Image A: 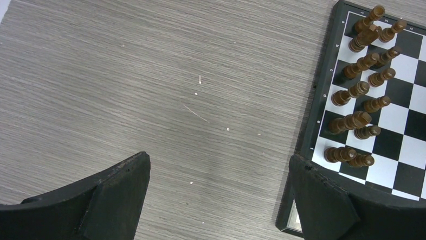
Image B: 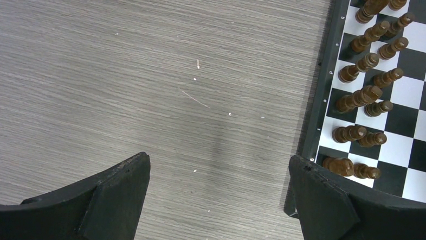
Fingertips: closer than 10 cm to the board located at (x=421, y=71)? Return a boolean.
False
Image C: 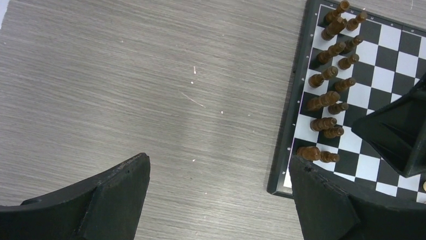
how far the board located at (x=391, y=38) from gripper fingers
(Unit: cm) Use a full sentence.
The Euclidean distance from the gripper fingertips to the board located at (x=391, y=38) is 34 cm.
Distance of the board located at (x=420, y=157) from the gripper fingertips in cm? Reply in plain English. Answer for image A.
Straight-line range from the fingertips to the board located at (x=420, y=157): 25 cm.
